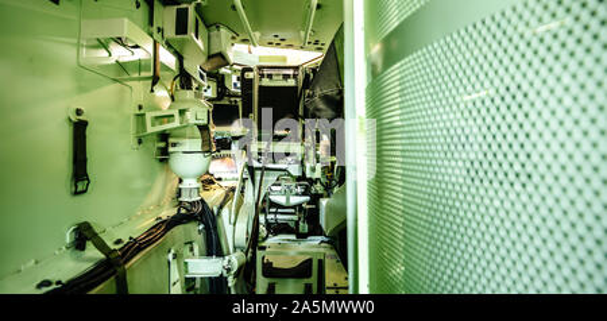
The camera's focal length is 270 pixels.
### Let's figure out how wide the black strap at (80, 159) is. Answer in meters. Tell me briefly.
Approximately 0.038 m.

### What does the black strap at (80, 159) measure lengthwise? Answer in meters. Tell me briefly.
Approximately 0.225 m.

